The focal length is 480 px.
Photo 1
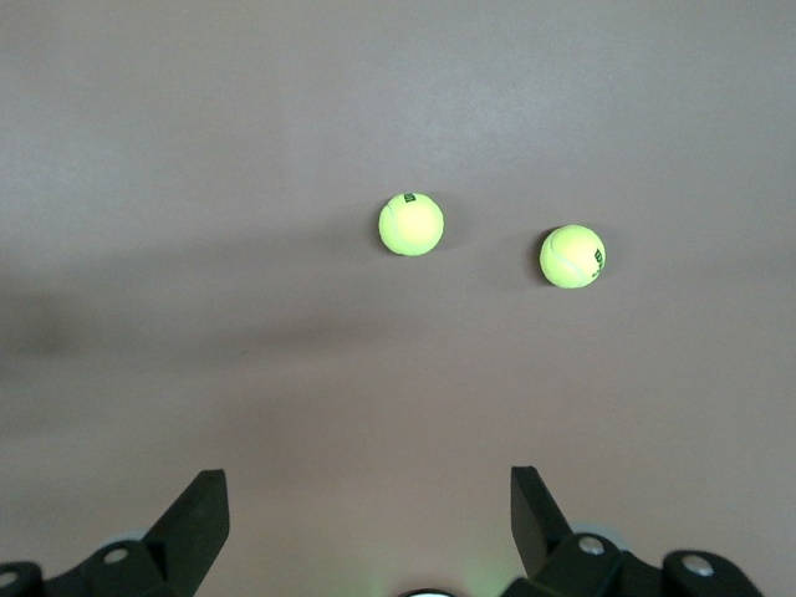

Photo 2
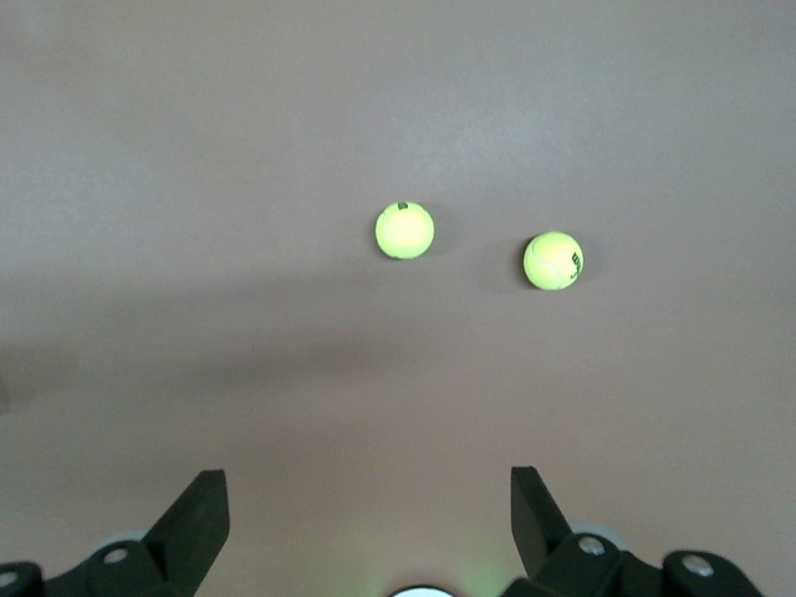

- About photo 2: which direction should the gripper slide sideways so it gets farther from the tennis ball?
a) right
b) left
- b)
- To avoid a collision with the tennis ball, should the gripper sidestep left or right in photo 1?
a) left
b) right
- a)
